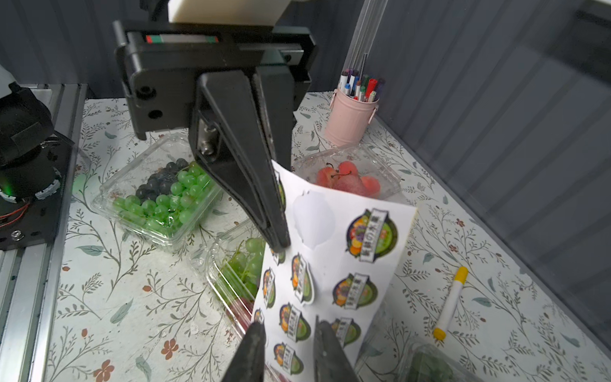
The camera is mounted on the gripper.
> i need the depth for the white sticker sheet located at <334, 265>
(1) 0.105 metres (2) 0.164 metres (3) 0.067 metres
(1)
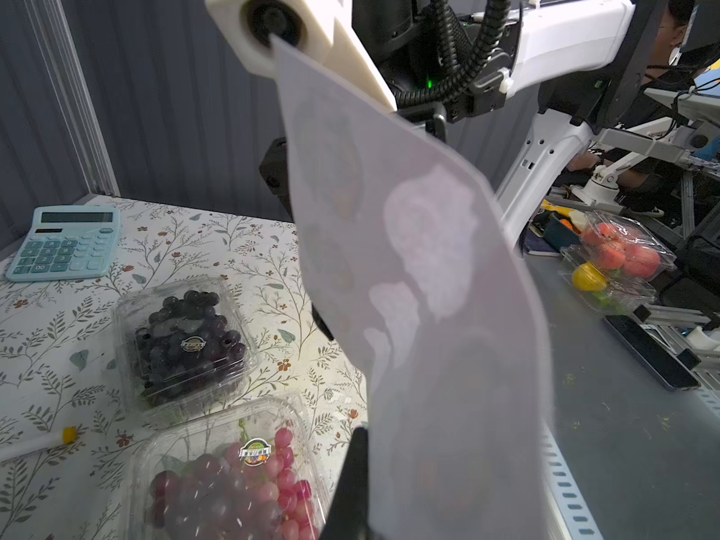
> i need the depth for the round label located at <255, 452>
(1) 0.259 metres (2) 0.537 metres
(1)
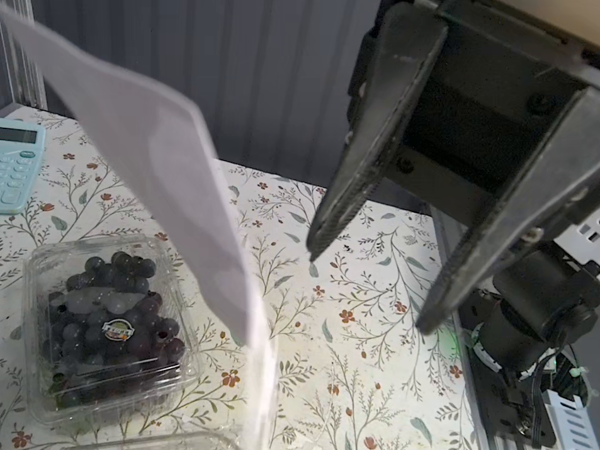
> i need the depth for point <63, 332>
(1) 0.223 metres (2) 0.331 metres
(2)
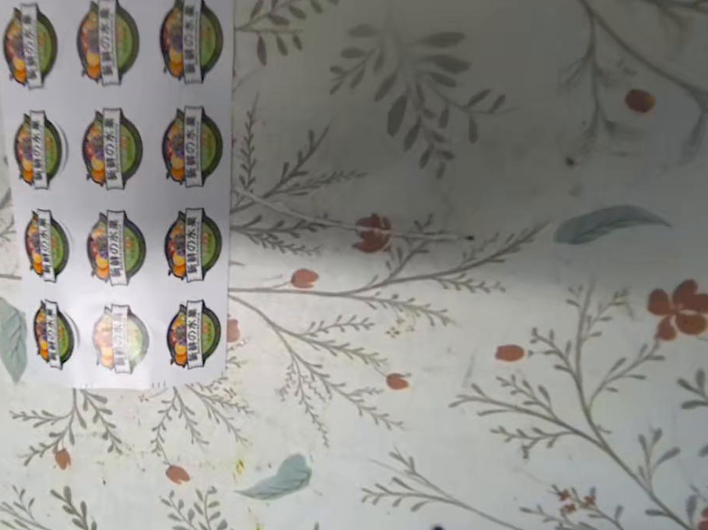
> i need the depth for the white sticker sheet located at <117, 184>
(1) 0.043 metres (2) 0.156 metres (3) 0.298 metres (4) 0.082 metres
(2)
